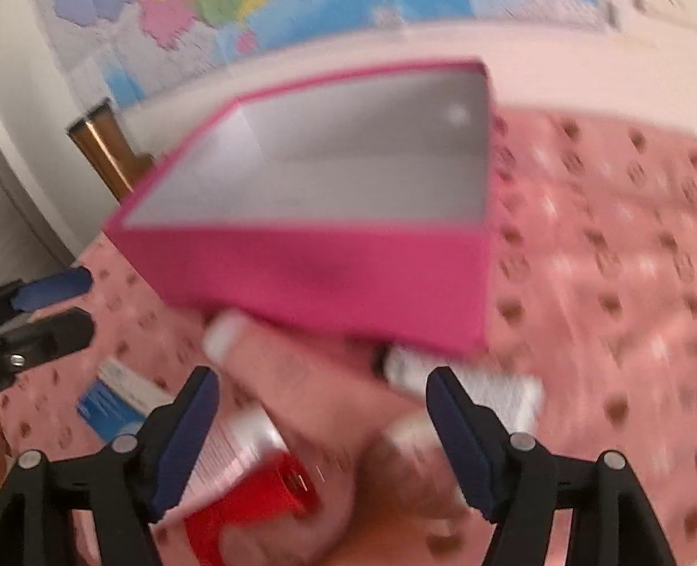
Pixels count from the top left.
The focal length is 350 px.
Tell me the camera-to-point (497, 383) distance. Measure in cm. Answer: 18
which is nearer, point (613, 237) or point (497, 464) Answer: point (497, 464)
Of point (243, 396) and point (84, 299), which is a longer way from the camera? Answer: point (84, 299)
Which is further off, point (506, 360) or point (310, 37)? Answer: point (310, 37)
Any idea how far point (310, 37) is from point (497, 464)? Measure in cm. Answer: 42
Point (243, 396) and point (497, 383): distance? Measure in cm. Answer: 16
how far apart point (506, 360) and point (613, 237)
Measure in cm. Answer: 16
